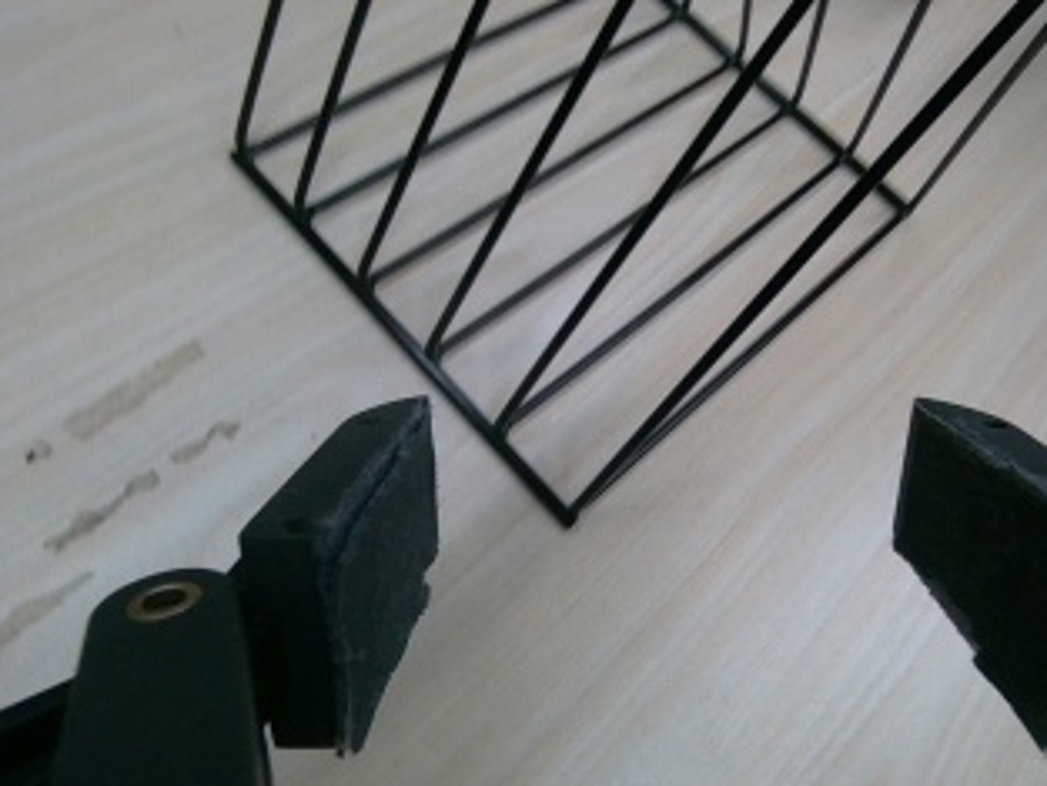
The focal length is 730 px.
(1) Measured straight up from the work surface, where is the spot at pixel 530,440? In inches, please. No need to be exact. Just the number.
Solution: 0
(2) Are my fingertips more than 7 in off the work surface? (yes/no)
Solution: No.
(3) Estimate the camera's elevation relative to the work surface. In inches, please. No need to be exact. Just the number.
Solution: 8
